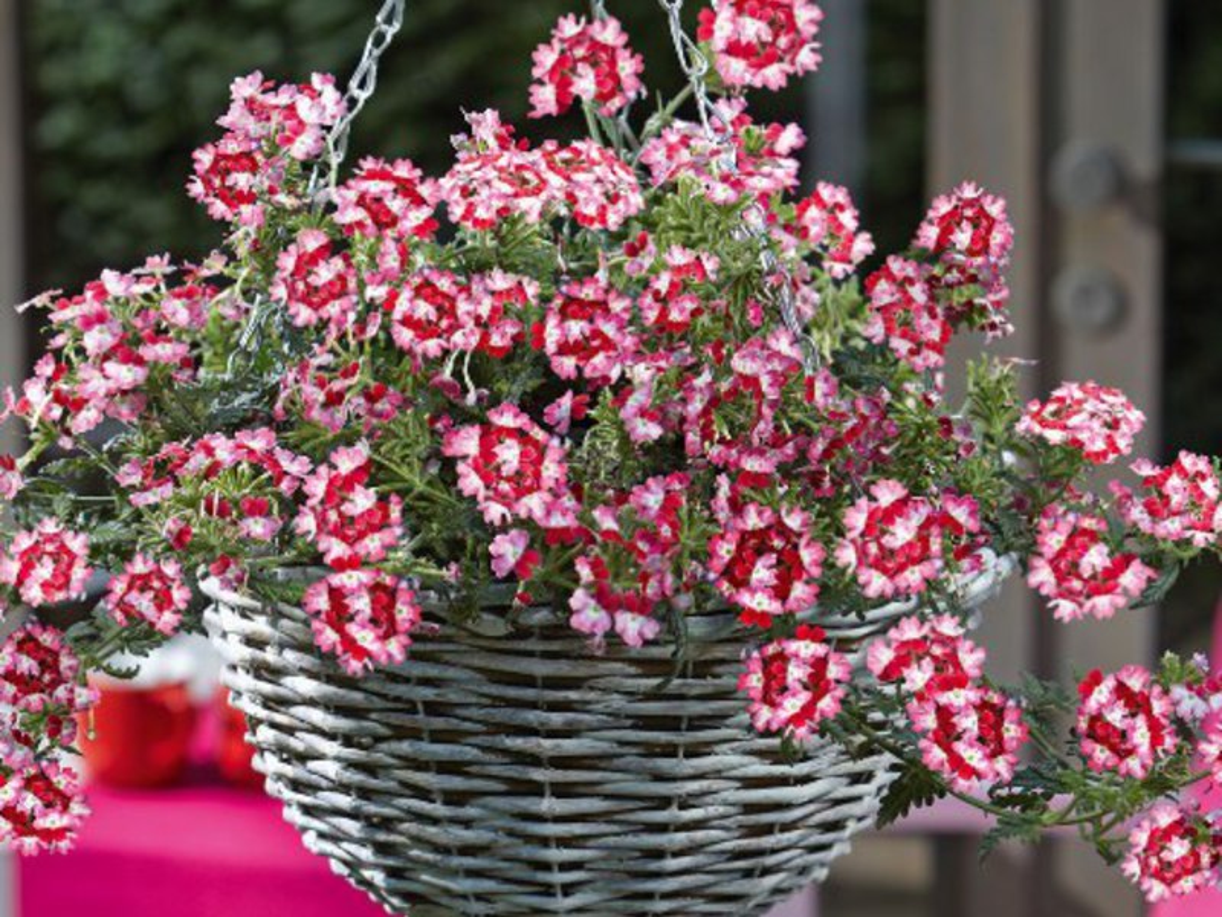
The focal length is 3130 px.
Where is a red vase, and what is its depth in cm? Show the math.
Pixel: (139, 735)
Edge pixels: (86, 761), (194, 709)
Size in the image = sqrt((194 - 86)^2 + (761 - 709)^2) = 120 px
Actual size: about 8.7 cm
Depth = focal length * actual size / size in the image = 3130 * 8.7 / 120 = 226.9 cm
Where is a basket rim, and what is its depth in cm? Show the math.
Pixel: (700, 624)
Edge pixels: (211, 599), (999, 587)
Size in the image = sqrt((999 - 211)^2 + (599 - 587)^2) = 788 px
Actual size: about 33.9 cm
Depth = focal length * actual size / size in the image = 3130 * 33.9 / 788 = 134.7 cm
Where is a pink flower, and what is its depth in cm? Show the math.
Pixel: (709, 156)
Edge pixels: (640, 155), (796, 159)
Size in the image = sqrt((796 - 640)^2 + (159 - 155)^2) = 156 px
Actual size: about 7.2 cm
Depth = focal length * actual size / size in the image = 3130 * 7.2 / 156 = 144.5 cm
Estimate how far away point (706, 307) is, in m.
1.38
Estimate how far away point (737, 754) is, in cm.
136.5
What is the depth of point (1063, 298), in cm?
302.8
